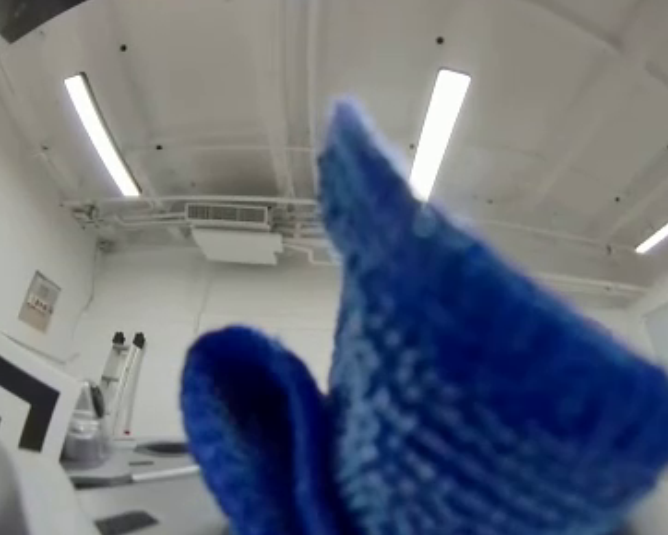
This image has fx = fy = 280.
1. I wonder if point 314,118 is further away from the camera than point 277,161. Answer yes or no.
No
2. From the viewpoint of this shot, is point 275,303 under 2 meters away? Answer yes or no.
No
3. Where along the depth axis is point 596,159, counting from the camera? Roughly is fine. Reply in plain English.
Roughly 2.3 meters from the viewpoint.
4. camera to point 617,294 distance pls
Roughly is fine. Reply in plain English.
2.9 meters.
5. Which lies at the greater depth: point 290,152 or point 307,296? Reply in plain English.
Point 307,296 is farther.
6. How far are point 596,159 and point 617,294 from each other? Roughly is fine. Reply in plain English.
~2.3 meters
